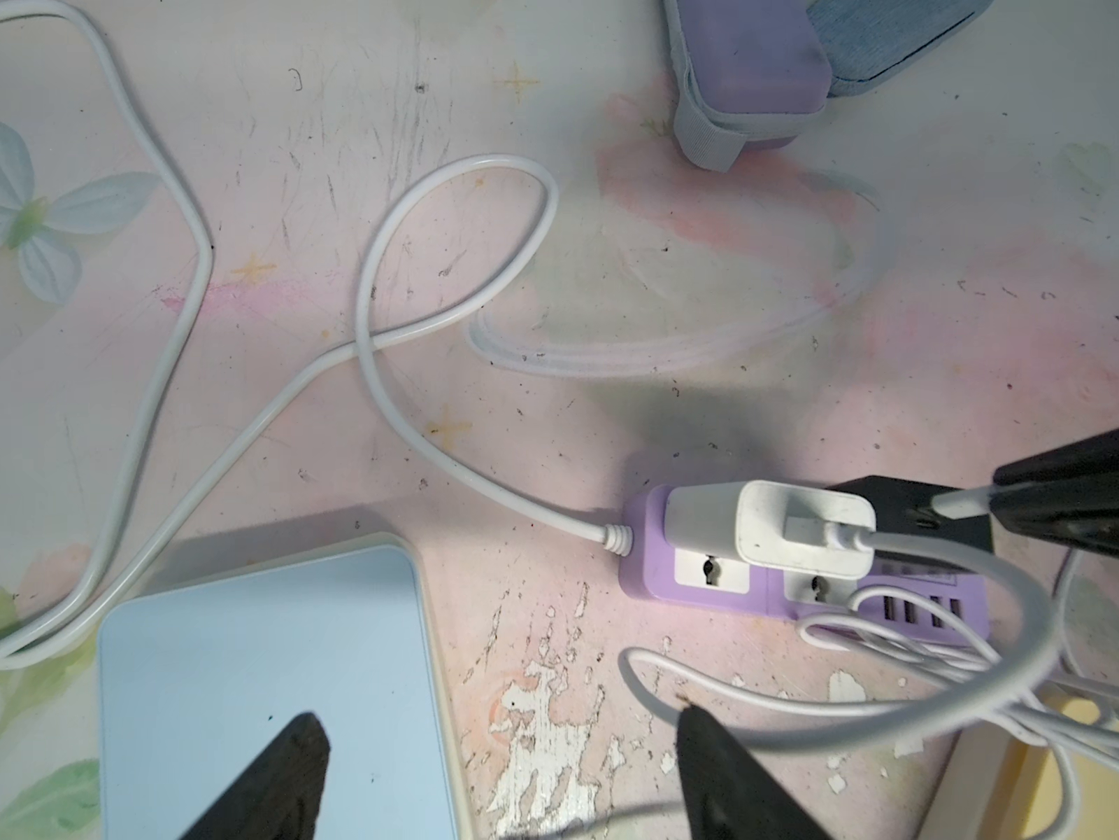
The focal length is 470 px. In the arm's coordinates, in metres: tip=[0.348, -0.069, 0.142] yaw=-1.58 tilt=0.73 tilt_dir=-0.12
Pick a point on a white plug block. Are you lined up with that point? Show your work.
White plug block: at (722, 520)
Spot straight below the gripper: (474, 641)
Error right in the image ≈ 0.080 m
Error up in the image ≈ 0.044 m
Image right, in the arm's axes = (cos(yaw), sin(yaw)) = (cos(-1.58), sin(-1.58)) = (-0.009, -1.000)
Image up, in the arm's axes = (-sin(yaw), cos(yaw)) = (1.000, -0.009)
Move = error right * image right + error up * image up = 0.080 * (-0.009, -1.000) + 0.044 * (1.000, -0.009) = (0.043, -0.080) m
Goal = tip + move = (0.348, -0.069) + (0.043, -0.080) = (0.391, -0.149) m
Length of the move = sqrt(0.043^2 + (-0.080)^2) = 0.091 m
Lined up (within 0.02 m)? 0.091 >= 0.02, so no
